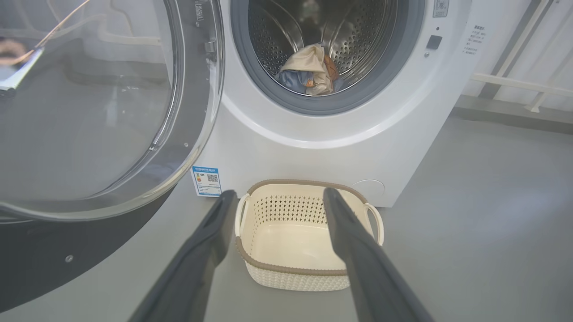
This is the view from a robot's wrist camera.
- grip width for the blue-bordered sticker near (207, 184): 6.7 cm
